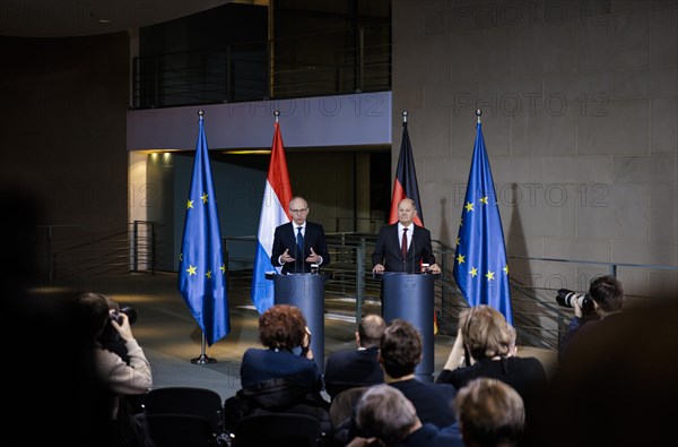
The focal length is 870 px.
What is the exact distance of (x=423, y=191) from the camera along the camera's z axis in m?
10.3

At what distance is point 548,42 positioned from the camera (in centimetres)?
914

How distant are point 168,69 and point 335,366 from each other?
12294mm

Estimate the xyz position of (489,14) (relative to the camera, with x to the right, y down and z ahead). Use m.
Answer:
(1.67, -2.31, 9.67)

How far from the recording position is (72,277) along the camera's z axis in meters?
0.70

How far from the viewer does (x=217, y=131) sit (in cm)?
1344

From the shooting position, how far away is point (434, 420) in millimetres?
3197

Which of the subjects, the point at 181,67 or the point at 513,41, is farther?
the point at 181,67

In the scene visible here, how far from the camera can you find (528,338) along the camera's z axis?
9203 mm

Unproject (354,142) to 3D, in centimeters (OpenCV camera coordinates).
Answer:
(20, -105, 1130)

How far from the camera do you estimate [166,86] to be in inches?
576

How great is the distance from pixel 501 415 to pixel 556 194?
775 centimetres

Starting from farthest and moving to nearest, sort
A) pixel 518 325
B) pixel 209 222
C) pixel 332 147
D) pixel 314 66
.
pixel 314 66, pixel 332 147, pixel 518 325, pixel 209 222

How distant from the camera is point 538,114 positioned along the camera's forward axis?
9250 mm

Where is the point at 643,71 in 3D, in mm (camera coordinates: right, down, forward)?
(2921, -1452, 8391)

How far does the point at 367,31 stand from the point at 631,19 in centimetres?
792

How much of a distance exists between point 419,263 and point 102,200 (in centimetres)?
970

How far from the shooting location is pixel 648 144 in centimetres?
838

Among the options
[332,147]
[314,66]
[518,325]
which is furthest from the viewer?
[314,66]

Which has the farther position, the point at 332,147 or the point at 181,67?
the point at 181,67

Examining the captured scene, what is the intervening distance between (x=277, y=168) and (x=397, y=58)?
9.85 feet

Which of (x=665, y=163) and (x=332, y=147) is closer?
(x=665, y=163)

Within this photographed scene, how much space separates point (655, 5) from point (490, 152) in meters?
2.33
